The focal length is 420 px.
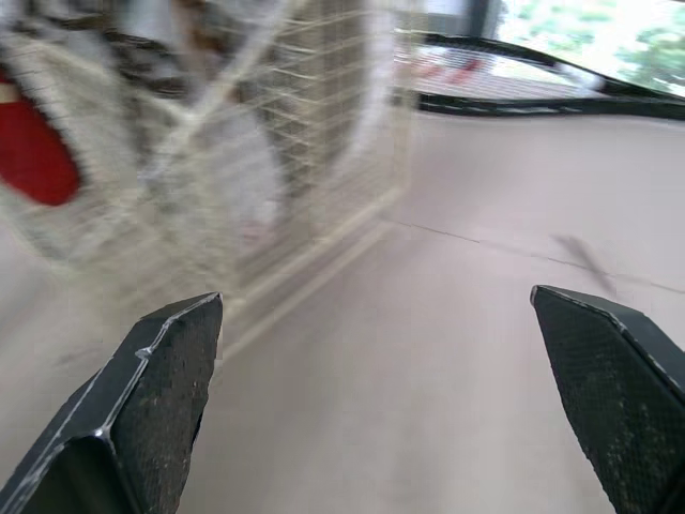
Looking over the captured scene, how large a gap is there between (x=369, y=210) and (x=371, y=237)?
33 mm

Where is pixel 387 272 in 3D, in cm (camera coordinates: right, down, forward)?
(3.2, 0.9, 28.9)

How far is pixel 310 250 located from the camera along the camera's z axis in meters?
0.306

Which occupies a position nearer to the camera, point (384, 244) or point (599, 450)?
point (599, 450)

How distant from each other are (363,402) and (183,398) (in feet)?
0.487

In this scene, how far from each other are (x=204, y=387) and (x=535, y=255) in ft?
0.872

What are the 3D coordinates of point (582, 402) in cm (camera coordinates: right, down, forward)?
(4.7, 2.8, 8.1)

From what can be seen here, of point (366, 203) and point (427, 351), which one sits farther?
point (366, 203)

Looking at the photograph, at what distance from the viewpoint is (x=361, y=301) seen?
27.0cm

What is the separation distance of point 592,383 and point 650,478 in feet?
0.058

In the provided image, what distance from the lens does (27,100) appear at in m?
0.234

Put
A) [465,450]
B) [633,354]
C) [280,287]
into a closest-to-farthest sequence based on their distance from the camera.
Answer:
[633,354], [465,450], [280,287]

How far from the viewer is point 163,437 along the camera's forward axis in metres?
0.068

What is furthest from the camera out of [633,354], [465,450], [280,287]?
[280,287]

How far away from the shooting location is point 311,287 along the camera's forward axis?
0.280 meters

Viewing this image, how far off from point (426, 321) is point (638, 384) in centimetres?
18.9

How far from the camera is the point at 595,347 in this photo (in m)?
0.076

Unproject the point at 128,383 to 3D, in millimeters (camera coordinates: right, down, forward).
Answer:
(-32, 18, 62)

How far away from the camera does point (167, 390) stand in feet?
0.232

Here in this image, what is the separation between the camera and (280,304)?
269mm

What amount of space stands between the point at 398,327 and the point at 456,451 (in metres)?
0.082

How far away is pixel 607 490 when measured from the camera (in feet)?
0.238

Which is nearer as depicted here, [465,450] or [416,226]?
[465,450]
